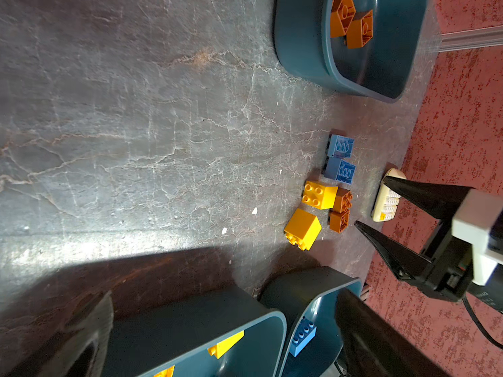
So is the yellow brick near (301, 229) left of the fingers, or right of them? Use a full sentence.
The side of the gripper that the yellow brick near (301, 229) is on is the right.

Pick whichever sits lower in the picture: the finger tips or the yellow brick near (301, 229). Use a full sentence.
In the picture, the finger tips appear lower than the yellow brick near (301, 229).

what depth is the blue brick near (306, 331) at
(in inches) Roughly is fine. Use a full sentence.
From the viewpoint of this photo, the blue brick near (306, 331) is 16 inches away.

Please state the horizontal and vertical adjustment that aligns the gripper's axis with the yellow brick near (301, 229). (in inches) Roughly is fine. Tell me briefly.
Move 4 inches right and 5 inches down.

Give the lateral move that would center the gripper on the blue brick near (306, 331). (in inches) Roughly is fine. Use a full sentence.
Measured left/right from the fingertips, the blue brick near (306, 331) sits 6 inches right.

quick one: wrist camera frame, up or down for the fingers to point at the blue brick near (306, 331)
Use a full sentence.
In my own camera frame, to point at the blue brick near (306, 331) I have to go down.

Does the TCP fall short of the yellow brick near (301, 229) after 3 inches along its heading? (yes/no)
Yes

